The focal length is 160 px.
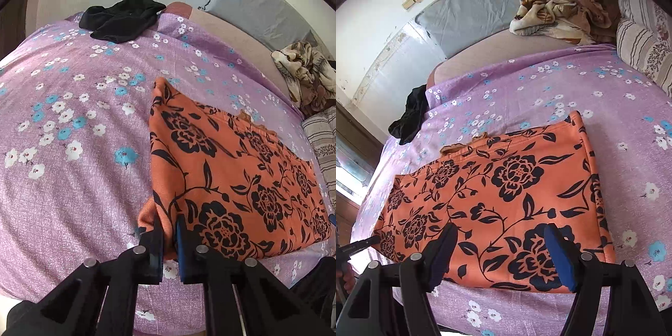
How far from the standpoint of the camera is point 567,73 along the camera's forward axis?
15.46 inches

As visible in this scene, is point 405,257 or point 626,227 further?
point 405,257

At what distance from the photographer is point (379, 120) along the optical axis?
1.076 meters

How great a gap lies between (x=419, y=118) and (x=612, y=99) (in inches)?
30.00

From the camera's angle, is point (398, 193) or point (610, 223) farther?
point (398, 193)

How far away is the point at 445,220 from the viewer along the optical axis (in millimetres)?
227

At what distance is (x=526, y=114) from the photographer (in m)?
0.347

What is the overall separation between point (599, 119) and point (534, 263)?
258mm

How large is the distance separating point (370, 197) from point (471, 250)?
0.728 m

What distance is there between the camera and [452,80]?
55.6 centimetres

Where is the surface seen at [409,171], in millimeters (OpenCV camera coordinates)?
(-311, 7, 462)

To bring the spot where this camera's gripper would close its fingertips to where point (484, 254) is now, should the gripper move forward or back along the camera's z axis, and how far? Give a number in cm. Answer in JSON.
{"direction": "forward", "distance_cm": 3.7}

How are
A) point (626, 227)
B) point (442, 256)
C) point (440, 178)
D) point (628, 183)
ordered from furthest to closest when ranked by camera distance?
point (440, 178) → point (628, 183) → point (626, 227) → point (442, 256)

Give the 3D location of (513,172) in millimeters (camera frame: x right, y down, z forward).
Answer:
(14, 6, 229)

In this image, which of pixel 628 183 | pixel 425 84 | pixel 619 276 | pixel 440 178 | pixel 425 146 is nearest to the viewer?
pixel 619 276

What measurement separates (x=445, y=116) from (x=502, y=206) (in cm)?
51.9

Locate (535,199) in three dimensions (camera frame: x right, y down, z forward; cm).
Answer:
(3.8, 3.8, 18.6)

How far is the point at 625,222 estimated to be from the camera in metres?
0.131

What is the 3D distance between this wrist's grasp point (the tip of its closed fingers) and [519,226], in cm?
5.3

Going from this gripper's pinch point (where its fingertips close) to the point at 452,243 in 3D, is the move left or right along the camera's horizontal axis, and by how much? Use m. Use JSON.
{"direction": "left", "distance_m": 0.032}

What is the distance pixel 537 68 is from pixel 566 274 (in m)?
0.587

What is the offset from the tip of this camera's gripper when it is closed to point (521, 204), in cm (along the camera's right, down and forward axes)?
(2.5, -0.3, 6.5)

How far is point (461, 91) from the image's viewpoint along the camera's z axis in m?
0.590

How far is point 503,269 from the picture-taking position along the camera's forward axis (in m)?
0.141

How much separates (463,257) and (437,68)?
82.1 cm

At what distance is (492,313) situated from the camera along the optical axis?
13.6 cm
